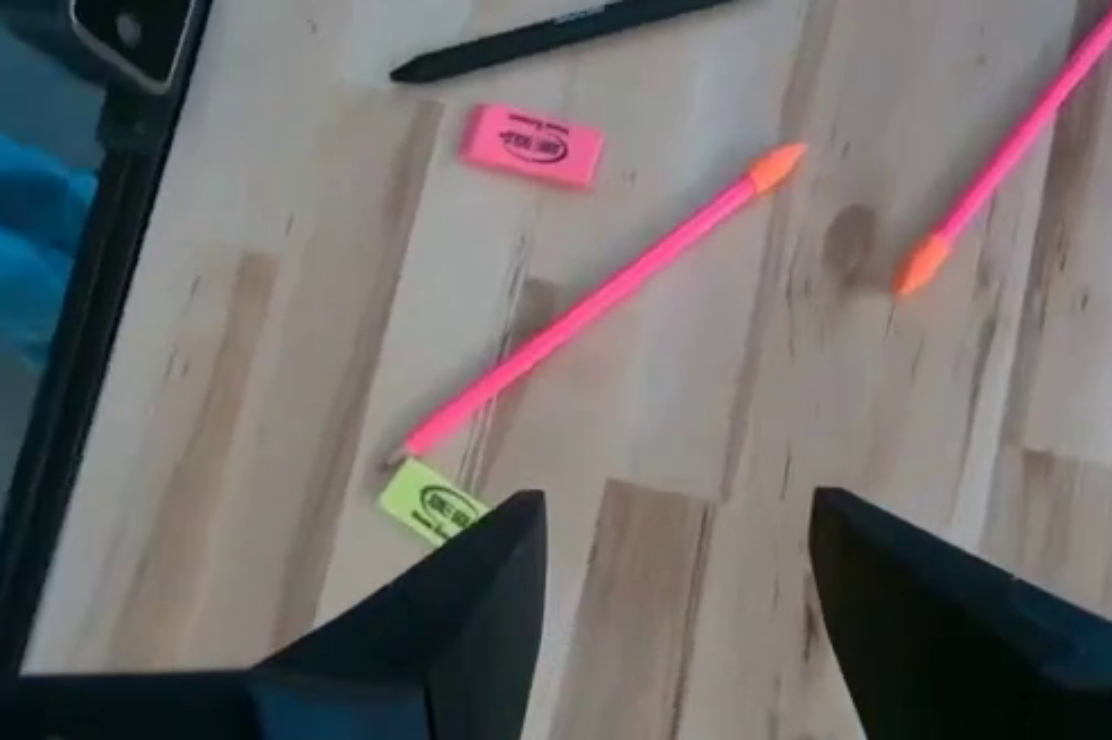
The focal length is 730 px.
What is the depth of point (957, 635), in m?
0.069
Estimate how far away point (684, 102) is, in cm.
26.6
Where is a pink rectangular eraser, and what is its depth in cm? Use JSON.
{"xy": [533, 141], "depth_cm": 26.0}
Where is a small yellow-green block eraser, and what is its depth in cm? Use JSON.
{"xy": [429, 504], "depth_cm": 25.0}
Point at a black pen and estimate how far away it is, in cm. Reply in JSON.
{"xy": [569, 28], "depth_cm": 26.5}
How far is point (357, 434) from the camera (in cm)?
25.4
